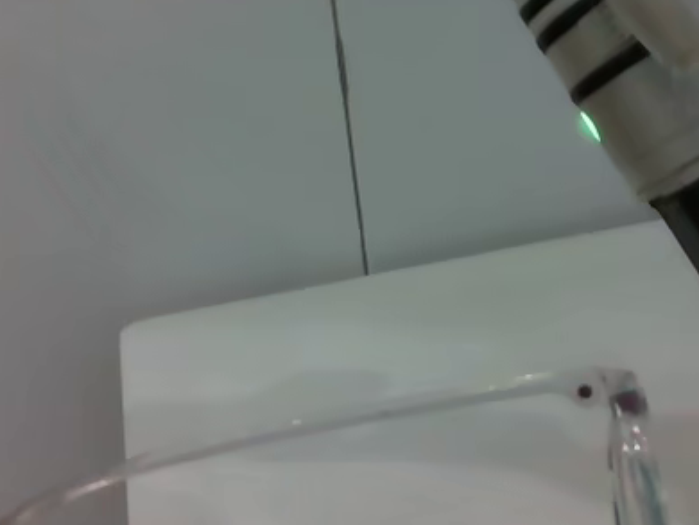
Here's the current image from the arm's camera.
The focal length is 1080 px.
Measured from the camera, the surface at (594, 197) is 102 centimetres away.
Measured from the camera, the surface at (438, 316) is 85 centimetres away.
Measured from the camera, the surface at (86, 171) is 88 centimetres away.
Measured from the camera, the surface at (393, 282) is 92 centimetres away.
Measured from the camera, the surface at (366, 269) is 98 centimetres away.
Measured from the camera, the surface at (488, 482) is 61 centimetres away.
